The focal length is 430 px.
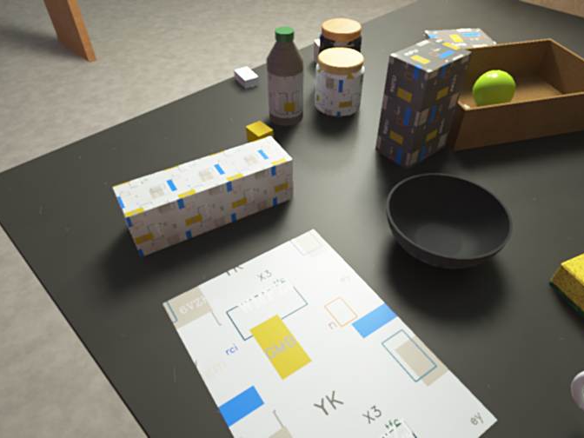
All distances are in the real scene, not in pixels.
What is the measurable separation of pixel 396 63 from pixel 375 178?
16.6cm

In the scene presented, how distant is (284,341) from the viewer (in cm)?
46.0

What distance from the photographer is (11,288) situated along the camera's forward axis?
5.150 feet

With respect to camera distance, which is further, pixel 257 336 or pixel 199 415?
pixel 257 336

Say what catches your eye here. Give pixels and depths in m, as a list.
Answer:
- jar (339, 82): 0.721 m
- bottle (285, 79): 0.694 m
- box (204, 194): 0.533 m

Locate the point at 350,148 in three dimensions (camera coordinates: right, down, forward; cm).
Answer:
(9.6, -11.6, 70.7)

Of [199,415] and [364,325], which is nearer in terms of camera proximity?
[199,415]

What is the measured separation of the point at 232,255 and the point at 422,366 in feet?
0.843

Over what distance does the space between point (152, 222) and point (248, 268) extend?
0.127 metres

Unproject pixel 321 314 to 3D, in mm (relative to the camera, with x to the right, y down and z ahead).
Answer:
(34, 106, 483)

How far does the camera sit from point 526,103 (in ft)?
2.187

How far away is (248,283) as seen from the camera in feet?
1.686

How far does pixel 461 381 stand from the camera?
0.426 m

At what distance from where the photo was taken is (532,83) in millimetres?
853

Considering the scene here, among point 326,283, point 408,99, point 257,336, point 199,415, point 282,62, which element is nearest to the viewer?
point 199,415

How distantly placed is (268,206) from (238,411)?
11.00 inches

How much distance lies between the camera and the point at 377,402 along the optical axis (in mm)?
412

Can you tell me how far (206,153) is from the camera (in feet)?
2.293
